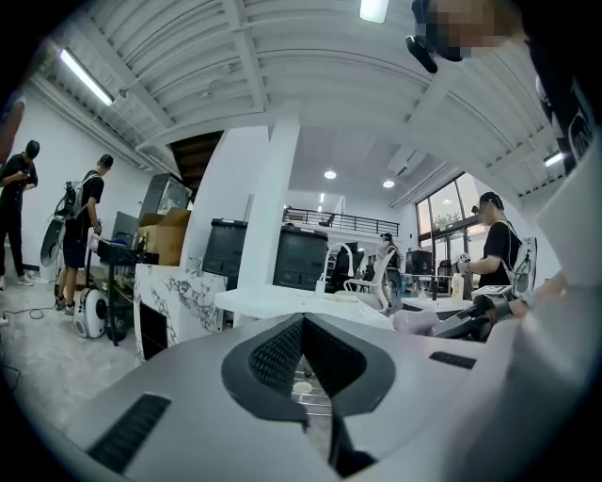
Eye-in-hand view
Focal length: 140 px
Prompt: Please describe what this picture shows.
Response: The picture is a fisheye view past a grey gripper with dark jaws into a bright white indoor workspace, where several people, some wearing backpack-like equipment, stand among tables, boxes and large dark containers.

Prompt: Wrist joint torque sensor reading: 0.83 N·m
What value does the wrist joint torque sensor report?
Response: The wrist joint torque sensor reports 0.83 N·m.

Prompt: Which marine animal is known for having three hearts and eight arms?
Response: The octopus

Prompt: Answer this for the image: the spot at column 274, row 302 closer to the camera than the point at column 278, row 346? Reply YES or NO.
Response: NO.

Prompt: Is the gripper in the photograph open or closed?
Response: The gripper is open, with a gap visible between its two dark jaws.

